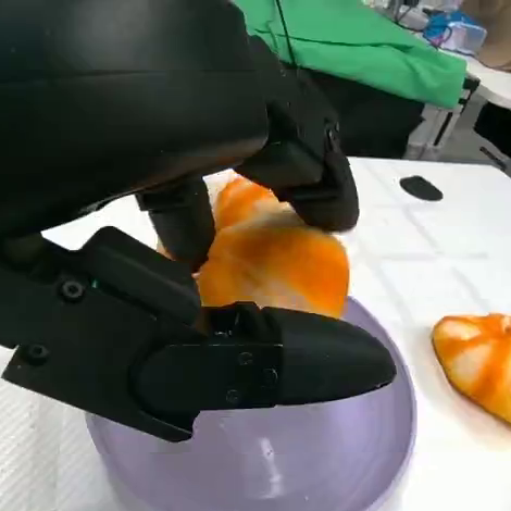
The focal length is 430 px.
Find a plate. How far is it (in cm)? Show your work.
Position in the image: (281, 469)
Edge pixels: (142, 504), (411, 383)
Span in the image = sqrt((411 - 142)^2 + (504 - 383)^2) = 295 px
Physical span ≈ 17.0 cm
Depth = focal length * physical span / span in the image = 430 * 17.0 / 295 = 24.8 cm
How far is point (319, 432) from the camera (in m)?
0.260
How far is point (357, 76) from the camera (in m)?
0.689
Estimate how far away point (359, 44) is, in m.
0.708
